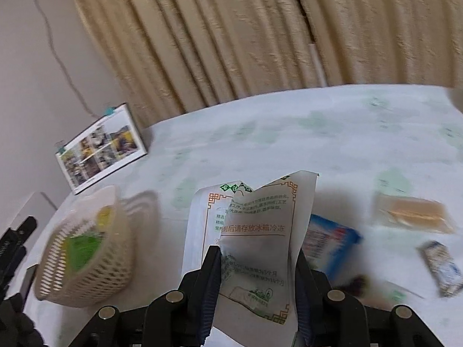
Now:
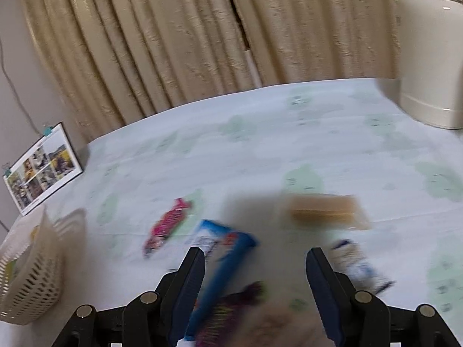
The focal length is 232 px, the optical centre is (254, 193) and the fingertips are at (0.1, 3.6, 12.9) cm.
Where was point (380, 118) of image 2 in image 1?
[453, 129]
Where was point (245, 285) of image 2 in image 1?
[350, 277]
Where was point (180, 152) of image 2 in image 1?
[262, 142]
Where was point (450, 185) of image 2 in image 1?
out of view
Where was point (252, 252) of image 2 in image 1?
[355, 248]
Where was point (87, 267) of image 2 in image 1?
[162, 252]
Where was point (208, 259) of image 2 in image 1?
[319, 252]
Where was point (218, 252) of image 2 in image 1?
[329, 246]
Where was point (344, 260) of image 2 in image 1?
[437, 259]
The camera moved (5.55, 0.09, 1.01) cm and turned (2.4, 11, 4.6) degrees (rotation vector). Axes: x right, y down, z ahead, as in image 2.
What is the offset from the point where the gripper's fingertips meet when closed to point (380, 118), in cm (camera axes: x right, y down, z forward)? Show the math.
Same point in image 1: (453, 129)
Lens distortion: too large to triangulate
Depth by eye: about 27.8 cm
Right of the camera: about 17.7 cm
Down from the camera: about -10.5 cm
From the fingertips = (right, down, depth) - fingertips = (17.7, -10.5, 27.8) - (0.1, 3.6, 12.9) = (17.6, -14.1, 14.9) cm
Between the fingers? no
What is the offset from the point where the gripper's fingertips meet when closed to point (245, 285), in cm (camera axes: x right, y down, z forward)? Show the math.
Same point in image 1: (350, 277)
Lens distortion: too large to triangulate
Depth by eye: about 16.5 cm
Right of the camera: about -0.7 cm
Down from the camera: about 6.9 cm
From the fingertips = (right, down, depth) - fingertips = (-0.7, 6.9, 16.5) - (0.1, 3.6, 12.9) = (-0.8, 3.3, 3.6) cm
Between the fingers? no
